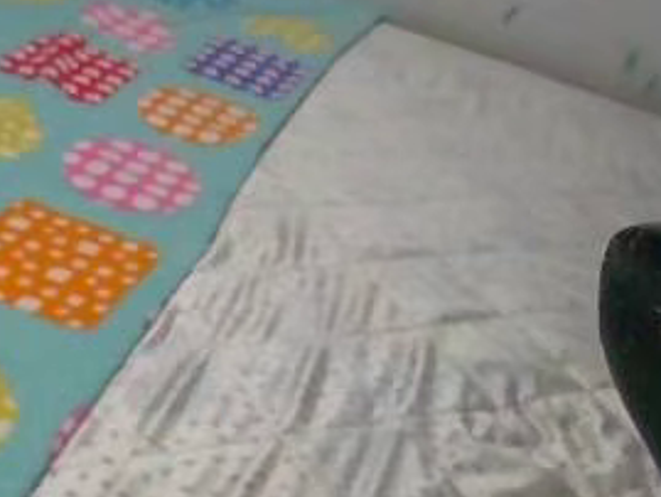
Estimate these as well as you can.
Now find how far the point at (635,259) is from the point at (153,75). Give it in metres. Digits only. 0.985
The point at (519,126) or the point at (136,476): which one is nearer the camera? point at (136,476)
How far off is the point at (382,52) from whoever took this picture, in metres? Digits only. 1.314
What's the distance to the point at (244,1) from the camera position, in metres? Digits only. 1.310
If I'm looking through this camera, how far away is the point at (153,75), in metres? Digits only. 1.044
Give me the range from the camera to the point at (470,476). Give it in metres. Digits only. 0.668
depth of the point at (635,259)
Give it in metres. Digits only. 0.101
